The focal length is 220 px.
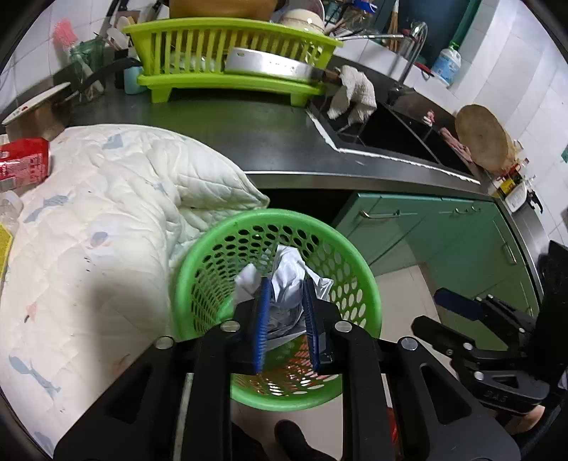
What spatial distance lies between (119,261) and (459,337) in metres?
0.28

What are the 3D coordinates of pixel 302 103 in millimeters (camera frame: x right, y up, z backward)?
(38, 281, -433)

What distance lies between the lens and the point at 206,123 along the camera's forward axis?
0.32 meters

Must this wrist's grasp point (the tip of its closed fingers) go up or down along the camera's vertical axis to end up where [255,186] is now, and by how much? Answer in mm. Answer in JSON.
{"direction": "up", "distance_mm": 94}

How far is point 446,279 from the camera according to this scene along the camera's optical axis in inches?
41.79

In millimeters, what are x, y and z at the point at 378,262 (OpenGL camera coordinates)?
(376, -137, -832)

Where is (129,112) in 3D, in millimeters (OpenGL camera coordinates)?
(-302, 223, -294)

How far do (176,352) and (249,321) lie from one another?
0.03 m

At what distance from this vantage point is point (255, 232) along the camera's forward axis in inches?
13.12

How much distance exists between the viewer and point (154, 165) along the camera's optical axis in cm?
22.1

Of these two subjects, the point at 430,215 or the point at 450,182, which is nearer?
the point at 450,182

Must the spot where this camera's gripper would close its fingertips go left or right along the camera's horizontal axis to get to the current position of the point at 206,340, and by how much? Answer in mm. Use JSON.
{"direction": "left", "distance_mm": 29}

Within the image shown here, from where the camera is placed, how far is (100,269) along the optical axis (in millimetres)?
142

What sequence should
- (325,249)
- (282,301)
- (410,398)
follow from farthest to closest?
1. (325,249)
2. (282,301)
3. (410,398)

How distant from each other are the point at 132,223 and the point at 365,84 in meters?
0.46

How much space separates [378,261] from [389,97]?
2.149ft

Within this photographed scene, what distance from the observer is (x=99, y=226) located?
0.533 feet

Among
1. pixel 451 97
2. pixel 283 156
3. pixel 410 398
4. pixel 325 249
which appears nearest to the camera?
pixel 410 398

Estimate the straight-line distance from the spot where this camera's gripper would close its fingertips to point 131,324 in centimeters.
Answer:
13.1

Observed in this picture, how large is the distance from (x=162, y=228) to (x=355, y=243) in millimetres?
492

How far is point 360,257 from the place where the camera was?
313mm

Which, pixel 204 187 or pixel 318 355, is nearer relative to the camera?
pixel 318 355

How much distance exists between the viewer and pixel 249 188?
286mm

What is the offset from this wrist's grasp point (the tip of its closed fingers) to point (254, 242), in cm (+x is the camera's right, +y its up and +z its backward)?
(-5.0, 1.4, -22.0)

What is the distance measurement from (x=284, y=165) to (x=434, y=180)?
39.4 centimetres

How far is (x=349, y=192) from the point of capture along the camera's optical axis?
400 mm

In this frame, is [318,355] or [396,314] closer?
[318,355]
